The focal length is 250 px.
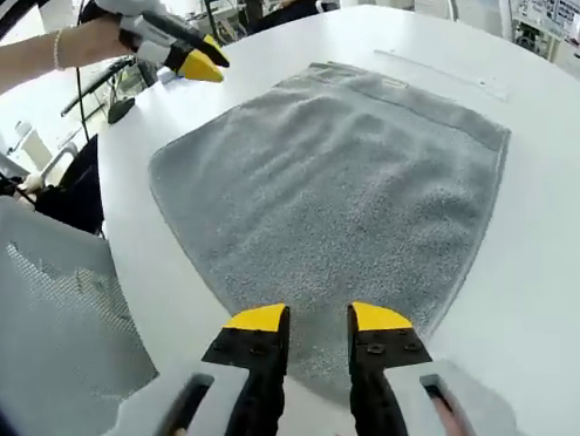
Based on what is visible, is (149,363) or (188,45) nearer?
(149,363)

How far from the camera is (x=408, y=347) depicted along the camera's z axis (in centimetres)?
7.1

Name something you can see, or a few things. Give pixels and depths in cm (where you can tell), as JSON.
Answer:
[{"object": "towel", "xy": [333, 178], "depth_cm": 22.6}, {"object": "grey mesh chair", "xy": [47, 320]}]

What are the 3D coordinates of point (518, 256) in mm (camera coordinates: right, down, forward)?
(194, 39, 144)

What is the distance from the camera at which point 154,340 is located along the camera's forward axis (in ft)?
0.571

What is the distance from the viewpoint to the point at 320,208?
0.694 feet

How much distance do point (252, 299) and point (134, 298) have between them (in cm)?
12.8

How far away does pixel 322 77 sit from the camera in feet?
1.171

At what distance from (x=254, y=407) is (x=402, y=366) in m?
0.045

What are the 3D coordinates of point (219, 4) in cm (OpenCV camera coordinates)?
(-73.9, -201.3, 164.6)

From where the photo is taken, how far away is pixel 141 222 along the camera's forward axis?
0.833ft

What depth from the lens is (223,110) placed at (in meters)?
0.354

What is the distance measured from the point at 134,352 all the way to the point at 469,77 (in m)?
0.610

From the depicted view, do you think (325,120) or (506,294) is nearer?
(506,294)

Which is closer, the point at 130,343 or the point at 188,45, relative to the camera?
the point at 130,343

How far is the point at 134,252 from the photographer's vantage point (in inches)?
9.08

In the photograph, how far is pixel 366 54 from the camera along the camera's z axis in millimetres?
399

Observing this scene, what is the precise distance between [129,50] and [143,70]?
2.267 feet
